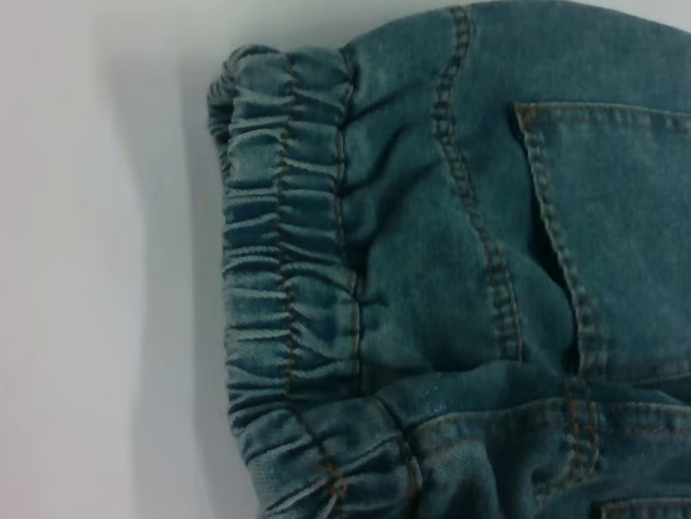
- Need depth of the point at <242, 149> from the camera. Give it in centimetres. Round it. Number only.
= 23
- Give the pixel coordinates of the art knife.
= can't see any art knife
